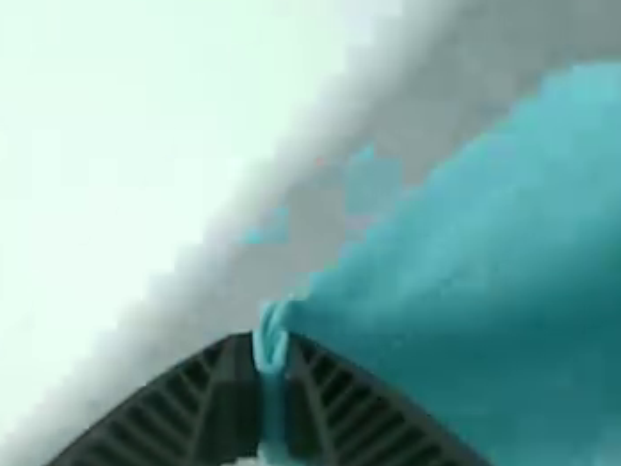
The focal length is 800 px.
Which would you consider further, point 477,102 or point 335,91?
point 335,91

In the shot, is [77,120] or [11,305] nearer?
[77,120]

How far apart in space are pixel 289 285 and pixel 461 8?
18.9 cm

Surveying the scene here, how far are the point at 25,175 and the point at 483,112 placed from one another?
9.93 inches

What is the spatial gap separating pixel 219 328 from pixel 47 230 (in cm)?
12.0

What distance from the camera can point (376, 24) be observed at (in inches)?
18.47

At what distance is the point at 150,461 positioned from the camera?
101mm

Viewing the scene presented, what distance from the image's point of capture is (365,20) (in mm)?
465

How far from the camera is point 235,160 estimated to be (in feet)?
1.638

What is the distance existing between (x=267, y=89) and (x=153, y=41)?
0.259 ft

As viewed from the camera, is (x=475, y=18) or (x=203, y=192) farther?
(x=203, y=192)

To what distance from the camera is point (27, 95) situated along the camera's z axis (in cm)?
41.0

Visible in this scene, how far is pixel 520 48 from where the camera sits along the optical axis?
42.4 cm

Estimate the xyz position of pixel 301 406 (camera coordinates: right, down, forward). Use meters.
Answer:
(-0.001, 0.025, 0.116)

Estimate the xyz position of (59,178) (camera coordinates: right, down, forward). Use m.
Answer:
(-0.142, -0.031, 0.456)

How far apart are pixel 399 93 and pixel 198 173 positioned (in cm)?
13.2

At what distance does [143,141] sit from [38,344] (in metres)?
0.174

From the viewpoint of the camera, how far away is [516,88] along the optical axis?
16.55 inches

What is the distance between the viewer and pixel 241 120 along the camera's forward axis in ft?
1.570

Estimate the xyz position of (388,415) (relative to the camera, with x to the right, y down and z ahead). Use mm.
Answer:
(11, 25, 110)

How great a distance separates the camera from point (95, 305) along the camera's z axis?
53.8cm
